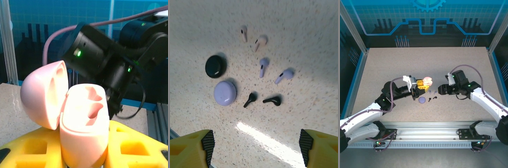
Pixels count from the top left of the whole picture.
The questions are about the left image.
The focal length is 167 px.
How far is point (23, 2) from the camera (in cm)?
74.4
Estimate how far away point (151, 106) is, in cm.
70.9
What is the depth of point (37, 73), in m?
0.069
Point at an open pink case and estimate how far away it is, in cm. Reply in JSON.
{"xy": [83, 128], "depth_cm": 6.1}
